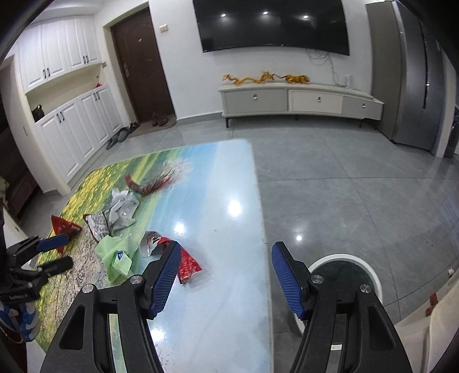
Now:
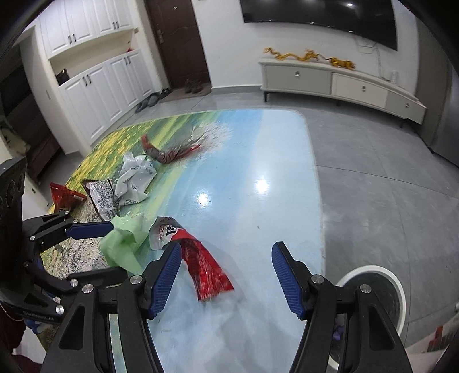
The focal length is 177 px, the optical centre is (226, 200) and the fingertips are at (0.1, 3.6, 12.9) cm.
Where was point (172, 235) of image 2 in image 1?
[157, 242]
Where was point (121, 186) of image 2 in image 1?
[114, 215]
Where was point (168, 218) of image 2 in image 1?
[152, 232]
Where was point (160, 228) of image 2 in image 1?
[148, 240]
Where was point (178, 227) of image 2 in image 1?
[161, 236]
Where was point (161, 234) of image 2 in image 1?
[149, 244]
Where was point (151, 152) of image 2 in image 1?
[133, 187]
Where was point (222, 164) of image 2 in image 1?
[187, 191]
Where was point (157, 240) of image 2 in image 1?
[147, 249]
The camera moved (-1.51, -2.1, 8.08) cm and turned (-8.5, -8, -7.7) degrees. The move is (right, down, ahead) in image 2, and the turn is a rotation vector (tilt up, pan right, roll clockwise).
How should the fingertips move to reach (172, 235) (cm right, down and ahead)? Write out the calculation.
Match in image 1: (157, 242)
Lens distortion: too large to triangulate
Estimated depth ≈ 16.4 cm
Right of the camera ≈ -5.3 cm
Down from the camera ≈ 3.4 cm
From the fingertips = (right, down, depth) − fingertips = (-5.3, 3.4, 16.4) − (0.1, 3.6, 12.9) = (-5.4, -0.2, 3.5) cm
Between the fingers? no
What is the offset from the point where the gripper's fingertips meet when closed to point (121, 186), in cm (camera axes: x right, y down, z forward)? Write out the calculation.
Match in image 1: (114, 215)
Lens distortion: too large to triangulate
Estimated depth ≈ 22.0 cm
Right of the camera ≈ -15.0 cm
Down from the camera ≈ -1.9 cm
From the fingertips = (right, down, depth) − fingertips = (-15.0, -1.9, 22.0) − (0.1, 3.6, 12.9) = (-15.1, -5.5, 9.1) cm
Between the fingers? no
